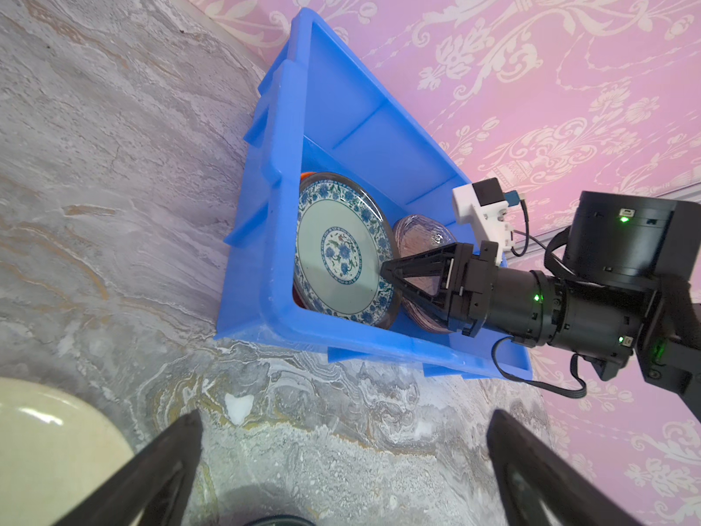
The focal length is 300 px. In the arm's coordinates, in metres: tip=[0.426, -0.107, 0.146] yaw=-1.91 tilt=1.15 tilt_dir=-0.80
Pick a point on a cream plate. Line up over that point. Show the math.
Cream plate: pixel (18, 454)
Going straight down, the gripper lands at: (190, 426)
Offset right in the picture ≈ -0.070 m
Offset up in the picture ≈ -0.010 m
Picture right, in the arm's axes = (cos(yaw), sin(yaw)) = (cos(-1.91), sin(-1.91)) = (-0.333, -0.943)
Picture up, in the arm's axes = (-sin(yaw), cos(yaw)) = (0.943, -0.333)
Move = offset right × picture right + offset up × picture up = -0.070 × (-0.333, -0.943) + (-0.010) × (0.943, -0.333) = (0.014, 0.069) m
New position = tip + move = (0.426, -0.107) + (0.014, 0.069) = (0.440, -0.038) m
Length of the move = √(0.014² + 0.069²) = 0.070 m
Lined up before the move (within 0.02 m)? 0.070 ≥ 0.02, so no
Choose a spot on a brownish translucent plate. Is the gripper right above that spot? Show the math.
Brownish translucent plate: pixel (424, 232)
Going straight down, the gripper lands at: (190, 426)
Offset right in the picture ≈ 0.238 m
Offset up in the picture ≈ 0.218 m
Picture right, in the arm's axes = (cos(yaw), sin(yaw)) = (cos(-1.91), sin(-1.91)) = (-0.333, -0.943)
Picture up, in the arm's axes = (-sin(yaw), cos(yaw)) = (0.943, -0.333)
Move = offset right × picture right + offset up × picture up = 0.238 × (-0.333, -0.943) + 0.218 × (0.943, -0.333) = (0.126, -0.297) m
New position = tip + move = (0.426, -0.107) + (0.126, -0.297) = (0.552, -0.404) m
Length of the move = √(0.126² + (-0.297)²) = 0.323 m
Lined up (within 0.02 m)? 0.323 ≥ 0.02, so no
